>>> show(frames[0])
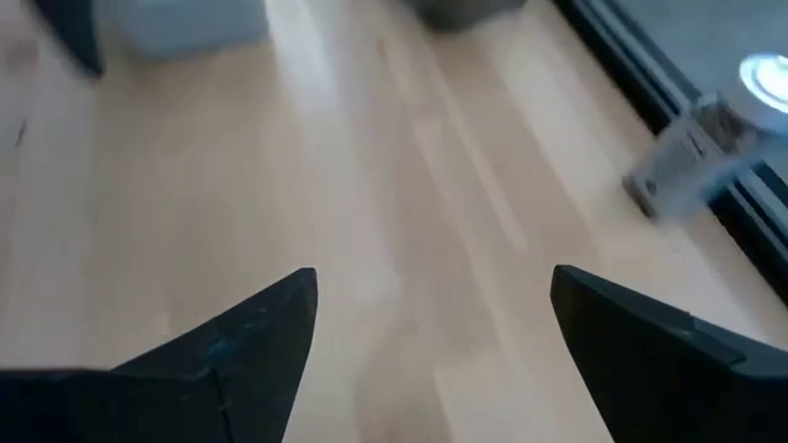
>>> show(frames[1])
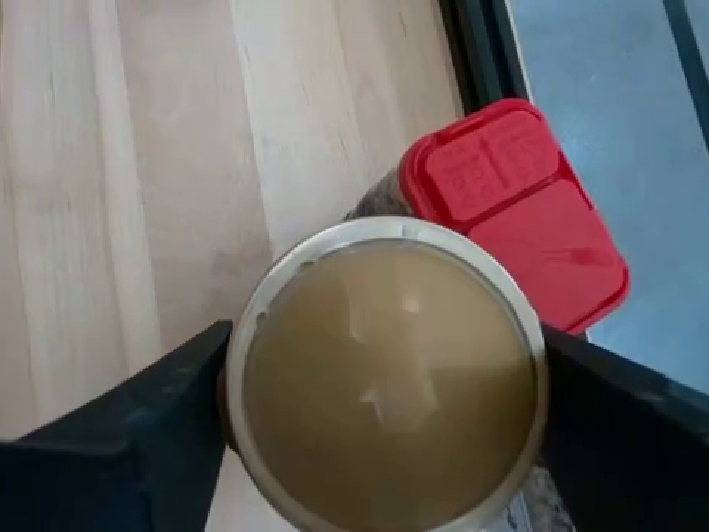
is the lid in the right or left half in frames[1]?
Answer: Left
